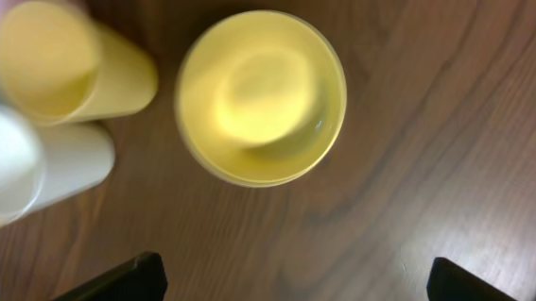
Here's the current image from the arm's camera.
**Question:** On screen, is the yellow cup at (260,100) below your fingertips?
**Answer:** Nope.

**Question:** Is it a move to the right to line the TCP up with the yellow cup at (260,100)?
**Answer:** nope

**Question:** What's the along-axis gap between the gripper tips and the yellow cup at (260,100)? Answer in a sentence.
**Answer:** In the pointing direction, the distance still to close between the jaws and the yellow cup at (260,100) is 187 millimeters.

